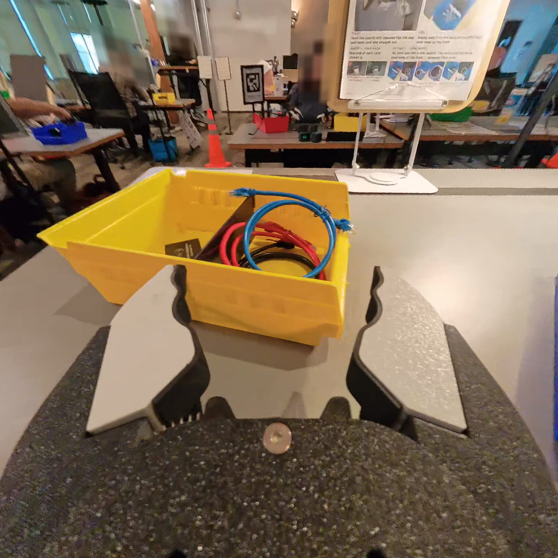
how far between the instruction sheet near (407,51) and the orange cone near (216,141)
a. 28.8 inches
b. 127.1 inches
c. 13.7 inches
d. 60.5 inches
b
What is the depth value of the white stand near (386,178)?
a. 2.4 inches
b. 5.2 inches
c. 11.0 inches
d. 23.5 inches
d
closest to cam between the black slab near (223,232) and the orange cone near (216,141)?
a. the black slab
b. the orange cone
a
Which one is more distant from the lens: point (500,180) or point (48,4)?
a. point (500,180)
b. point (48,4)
b
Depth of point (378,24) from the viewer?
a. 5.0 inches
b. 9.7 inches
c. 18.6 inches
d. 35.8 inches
c
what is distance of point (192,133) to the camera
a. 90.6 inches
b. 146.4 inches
b
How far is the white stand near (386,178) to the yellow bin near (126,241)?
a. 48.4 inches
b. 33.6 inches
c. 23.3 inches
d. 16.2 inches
c
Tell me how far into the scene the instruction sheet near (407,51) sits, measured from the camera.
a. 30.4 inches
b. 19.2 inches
b
